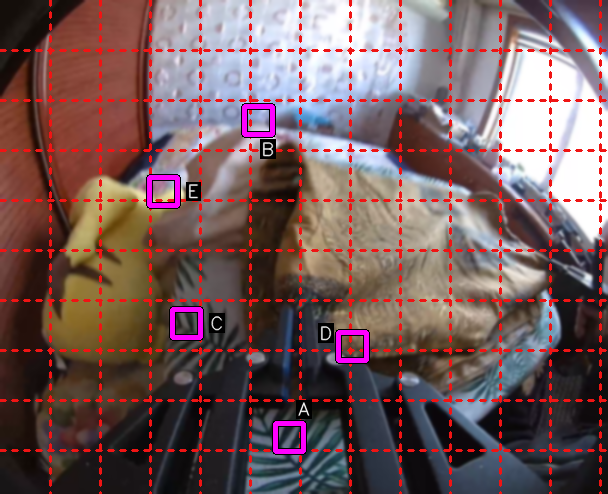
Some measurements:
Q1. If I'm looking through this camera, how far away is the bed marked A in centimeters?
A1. About 12.2 cm

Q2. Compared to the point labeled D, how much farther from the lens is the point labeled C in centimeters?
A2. About 2.6 cm

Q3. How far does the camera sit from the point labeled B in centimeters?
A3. About 178.2 cm

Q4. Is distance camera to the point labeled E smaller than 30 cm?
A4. No

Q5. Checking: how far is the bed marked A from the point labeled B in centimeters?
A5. About 213.3 cm

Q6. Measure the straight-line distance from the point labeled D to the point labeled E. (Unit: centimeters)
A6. About 67.9 cm

